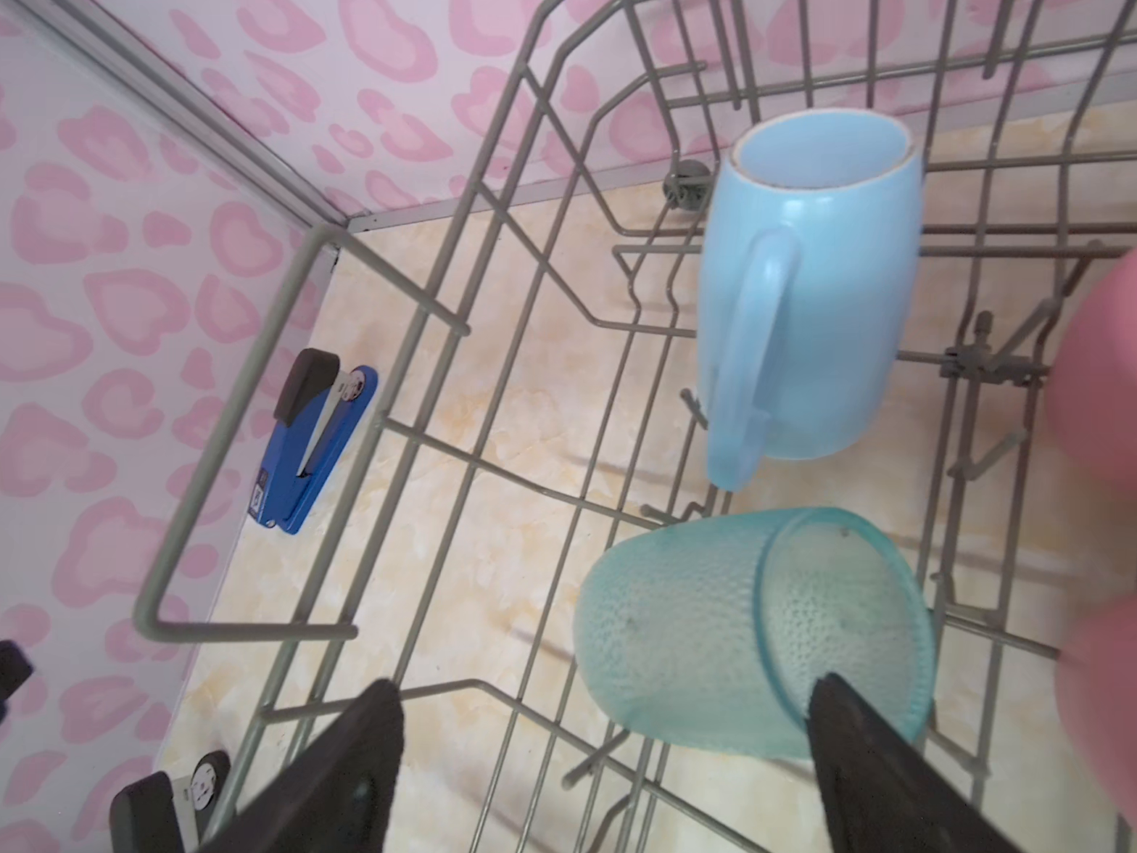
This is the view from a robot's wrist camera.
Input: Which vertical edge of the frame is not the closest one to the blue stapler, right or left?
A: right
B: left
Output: A
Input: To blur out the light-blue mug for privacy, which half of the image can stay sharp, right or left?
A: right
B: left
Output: B
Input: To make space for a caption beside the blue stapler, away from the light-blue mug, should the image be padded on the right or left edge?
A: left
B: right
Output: A
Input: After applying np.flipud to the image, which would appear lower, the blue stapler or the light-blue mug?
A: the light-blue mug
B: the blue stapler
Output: A
